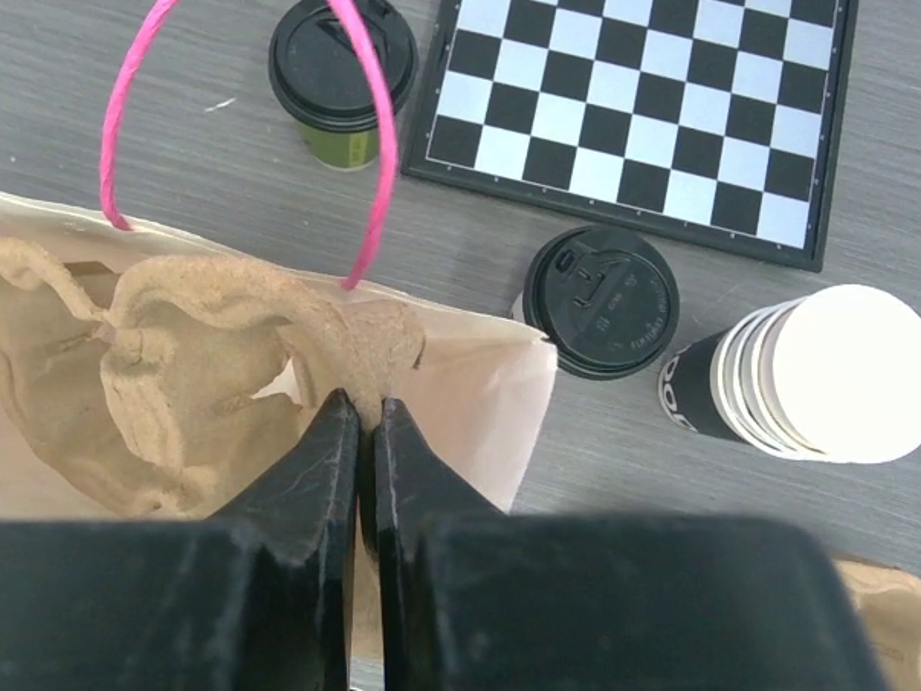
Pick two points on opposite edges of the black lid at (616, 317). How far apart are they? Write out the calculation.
Physical span ≈ 8.7 cm
Opposite edges: (554, 238), (651, 361)
Span in pixels = √((651 − 554)² + (361 − 238)²) = 157 px
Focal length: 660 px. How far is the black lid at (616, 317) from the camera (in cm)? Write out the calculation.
Distance from the camera = focal length × physical span / span in pixels = 660 × 8.7 / 157 = 36.6 cm
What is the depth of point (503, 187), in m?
0.482
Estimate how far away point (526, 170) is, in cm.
48.3
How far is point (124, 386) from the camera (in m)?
0.183
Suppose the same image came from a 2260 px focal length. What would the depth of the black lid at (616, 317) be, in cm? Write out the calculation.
Distance from the camera = focal length × physical span / span in pixels = 2260 × 8.7 / 157 = 125.2 cm
